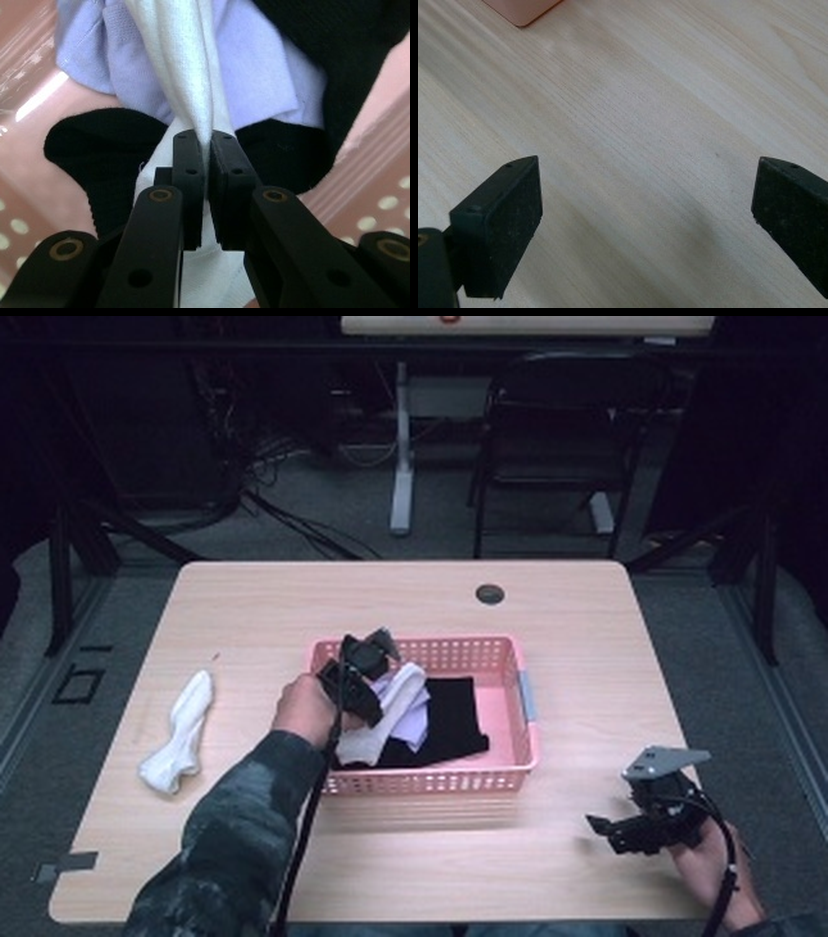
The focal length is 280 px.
When the soft white cloth seen at column 193, row 71 and point column 341, row 21 are compared by camera distance, the farther is point column 341, row 21.
Subtracting the depth of point column 229, row 140 from that of point column 282, row 152 gives 4.6 cm.
Looking through the camera, the pale purple cloth seen at column 269, row 77 is about 13.9 cm away.
The distance from the pale purple cloth seen at column 269, row 77 to the soft white cloth seen at column 193, row 71 is 5.5 cm.
From the viewpoint of this photo, point column 57, row 179 is 14.1 cm away.
The straight-line distance between point column 14, row 212 and point column 341, row 21 is 18.3 cm.
